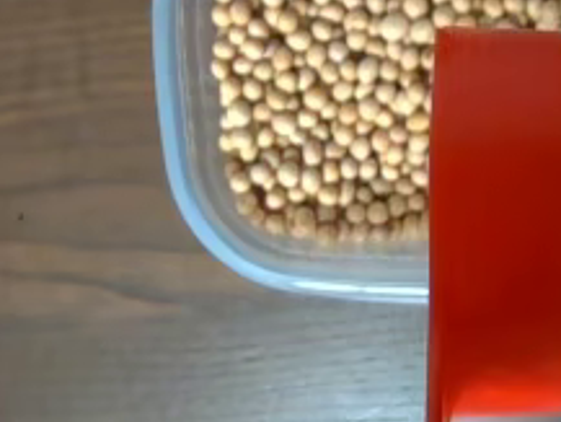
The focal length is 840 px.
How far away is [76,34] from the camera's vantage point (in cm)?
32.7

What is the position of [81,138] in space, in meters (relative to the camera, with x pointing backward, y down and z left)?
(-0.332, -0.027, 0.072)

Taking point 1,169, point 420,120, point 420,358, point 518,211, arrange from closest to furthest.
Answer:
point 518,211, point 420,120, point 420,358, point 1,169

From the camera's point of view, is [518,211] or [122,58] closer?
[518,211]

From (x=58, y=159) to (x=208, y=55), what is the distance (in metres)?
0.114

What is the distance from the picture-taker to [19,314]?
35.3 centimetres

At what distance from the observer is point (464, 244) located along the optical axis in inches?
3.78

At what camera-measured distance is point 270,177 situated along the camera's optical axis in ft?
0.809

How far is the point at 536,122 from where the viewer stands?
9.8cm

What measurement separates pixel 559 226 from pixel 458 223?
1.2 cm

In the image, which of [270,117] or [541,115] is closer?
[541,115]

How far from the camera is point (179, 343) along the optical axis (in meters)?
0.332

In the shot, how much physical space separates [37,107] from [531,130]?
0.882ft

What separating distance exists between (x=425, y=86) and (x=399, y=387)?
0.124 metres

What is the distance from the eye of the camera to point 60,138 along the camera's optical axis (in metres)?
0.335

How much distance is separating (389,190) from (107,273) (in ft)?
0.447

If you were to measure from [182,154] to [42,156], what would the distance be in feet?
0.381

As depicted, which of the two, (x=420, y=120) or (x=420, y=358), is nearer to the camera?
(x=420, y=120)

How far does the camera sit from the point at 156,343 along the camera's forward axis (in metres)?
0.336

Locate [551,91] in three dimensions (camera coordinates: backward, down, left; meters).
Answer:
(-0.099, -0.015, -0.033)

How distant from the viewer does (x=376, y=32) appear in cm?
23.8

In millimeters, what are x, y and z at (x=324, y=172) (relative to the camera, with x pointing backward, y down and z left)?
(-246, -11, -14)

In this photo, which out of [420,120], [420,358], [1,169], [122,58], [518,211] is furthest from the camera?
[1,169]
